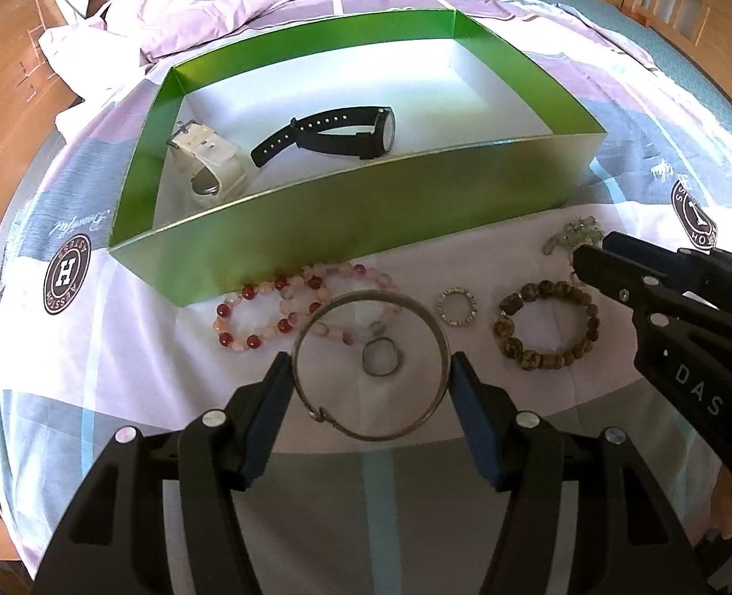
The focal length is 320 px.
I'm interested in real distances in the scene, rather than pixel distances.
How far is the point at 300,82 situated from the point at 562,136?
234mm

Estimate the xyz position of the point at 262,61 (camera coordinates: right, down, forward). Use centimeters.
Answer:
(-9.2, -20.4, 21.2)

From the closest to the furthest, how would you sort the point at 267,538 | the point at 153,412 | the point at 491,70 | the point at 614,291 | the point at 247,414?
the point at 247,414, the point at 614,291, the point at 267,538, the point at 153,412, the point at 491,70

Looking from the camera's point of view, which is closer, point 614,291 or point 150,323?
point 614,291

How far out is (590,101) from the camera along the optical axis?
0.243 meters

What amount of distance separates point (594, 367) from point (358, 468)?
0.141 meters

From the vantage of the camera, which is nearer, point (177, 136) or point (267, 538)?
point (267, 538)

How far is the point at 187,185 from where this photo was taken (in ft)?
0.685

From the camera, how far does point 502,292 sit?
0.169 meters

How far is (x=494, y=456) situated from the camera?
0.217ft

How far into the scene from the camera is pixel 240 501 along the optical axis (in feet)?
0.432

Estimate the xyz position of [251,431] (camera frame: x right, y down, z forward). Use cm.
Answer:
(-2.9, 3.5, 7.4)

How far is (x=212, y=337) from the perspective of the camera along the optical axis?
0.166 m

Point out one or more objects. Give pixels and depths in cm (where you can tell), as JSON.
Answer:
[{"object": "silver bangle", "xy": [433, 328]}, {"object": "brown bead bracelet", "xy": [546, 324]}, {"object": "sparkly ring", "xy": [456, 306]}, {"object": "green box", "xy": [369, 217], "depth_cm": 14.8}, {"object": "white watch", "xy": [206, 164], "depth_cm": 15.5}, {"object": "black watch", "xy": [338, 134]}]

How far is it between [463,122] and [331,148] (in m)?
0.113

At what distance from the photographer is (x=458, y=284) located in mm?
172

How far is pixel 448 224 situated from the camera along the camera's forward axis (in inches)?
6.81

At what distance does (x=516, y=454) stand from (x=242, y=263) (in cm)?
14.4
